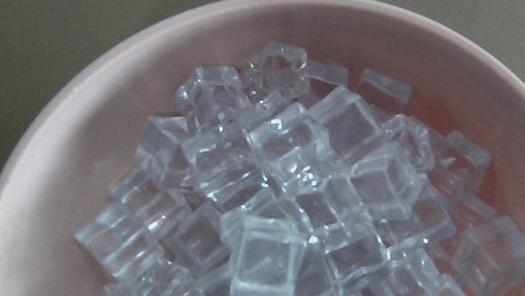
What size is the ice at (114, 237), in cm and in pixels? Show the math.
Actual size ≈ 2.9 cm
Opposite edges: (96, 216), (143, 271)
Size in pixels = √((143 − 96)² + (271 − 216)²) = 72 px
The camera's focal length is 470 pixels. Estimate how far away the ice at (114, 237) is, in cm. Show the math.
Distance from the camera = focal length × actual size / size in pixels = 470 × 2.9 / 72 = 18.9 cm
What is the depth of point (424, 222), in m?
0.183
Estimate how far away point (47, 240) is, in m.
0.168
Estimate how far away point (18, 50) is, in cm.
23.2
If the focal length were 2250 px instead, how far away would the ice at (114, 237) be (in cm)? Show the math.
Distance from the camera = focal length × actual size / size in pixels = 2250 × 2.9 / 72 = 90.6 cm
